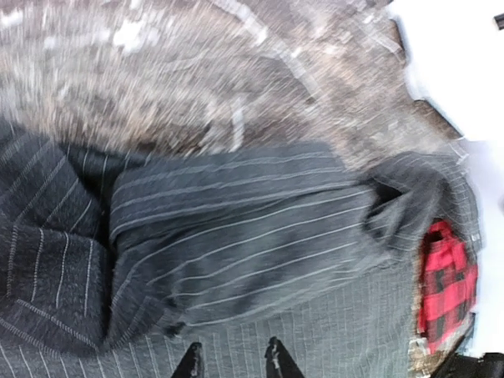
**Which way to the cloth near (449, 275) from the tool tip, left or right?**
It's right for the cloth near (449, 275).

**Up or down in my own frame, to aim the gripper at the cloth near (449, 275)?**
Go down.

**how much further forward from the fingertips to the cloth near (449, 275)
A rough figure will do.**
About 20 centimetres.

